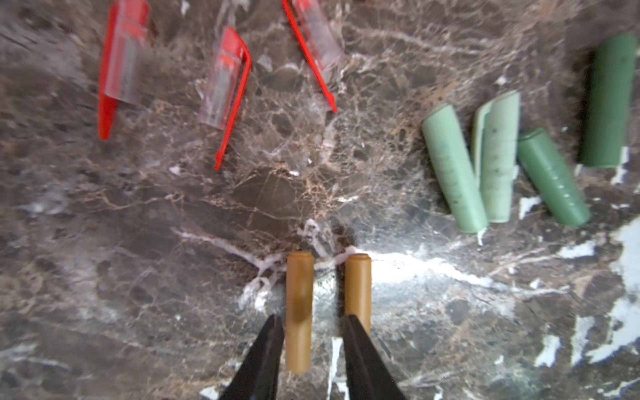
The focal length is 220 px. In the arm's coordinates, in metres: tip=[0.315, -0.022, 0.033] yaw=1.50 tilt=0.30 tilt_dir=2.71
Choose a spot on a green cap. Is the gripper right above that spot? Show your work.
Green cap: pixel (543, 163)
Going straight down, the gripper lands at: (306, 310)
Offset right in the image ≈ 0.118 m
Offset up in the image ≈ 0.063 m
Image right, in the arm's axes = (cos(yaw), sin(yaw)) = (cos(1.50), sin(1.50)) = (0.071, 0.997)
Image up, in the arm's axes = (-sin(yaw), cos(yaw)) = (-0.997, 0.071)
Move = offset right × image right + offset up × image up = 0.118 × (0.071, 0.997) + 0.063 × (-0.997, 0.071) = (-0.054, 0.122) m
Goal = tip + move = (0.315, -0.022) + (-0.054, 0.122) = (0.261, 0.100) m
Length of the move = √((-0.054)² + 0.122²) = 0.133 m
Lined up (within 0.02 m)? 0.133 ≥ 0.02, so no
